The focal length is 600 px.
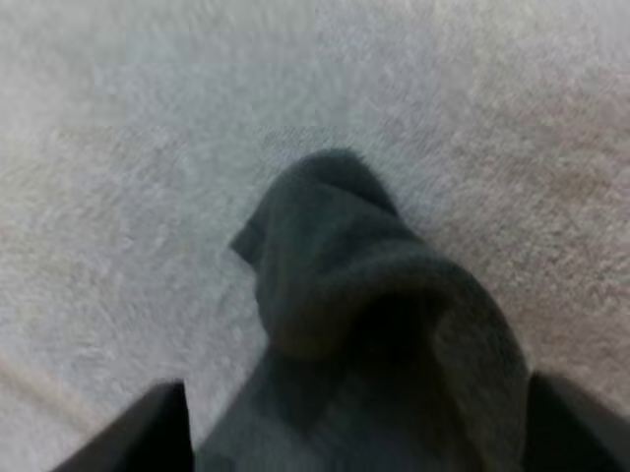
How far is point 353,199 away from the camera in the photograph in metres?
0.284

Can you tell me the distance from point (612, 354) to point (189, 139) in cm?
24.0

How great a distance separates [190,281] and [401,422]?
13.2 centimetres

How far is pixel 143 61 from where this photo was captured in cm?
34.3

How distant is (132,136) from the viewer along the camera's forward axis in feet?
1.106

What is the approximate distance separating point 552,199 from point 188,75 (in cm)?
20.7

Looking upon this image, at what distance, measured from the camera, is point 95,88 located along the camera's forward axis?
343 mm

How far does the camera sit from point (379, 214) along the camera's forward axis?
0.279m

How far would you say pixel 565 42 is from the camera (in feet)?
1.001

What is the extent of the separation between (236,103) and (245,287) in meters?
0.103

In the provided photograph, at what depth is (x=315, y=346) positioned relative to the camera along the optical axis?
0.269m

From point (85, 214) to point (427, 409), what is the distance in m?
0.211

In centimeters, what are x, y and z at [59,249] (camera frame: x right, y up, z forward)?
(-14.5, -0.2, 33.4)

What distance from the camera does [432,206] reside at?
0.303 metres

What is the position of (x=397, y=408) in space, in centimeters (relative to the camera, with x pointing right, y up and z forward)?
(3.3, -7.2, 26.3)

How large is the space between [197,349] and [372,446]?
0.344 feet

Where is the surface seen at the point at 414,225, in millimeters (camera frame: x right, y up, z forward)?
(47, 10, 303)

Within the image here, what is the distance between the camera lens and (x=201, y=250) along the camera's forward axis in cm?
32.0
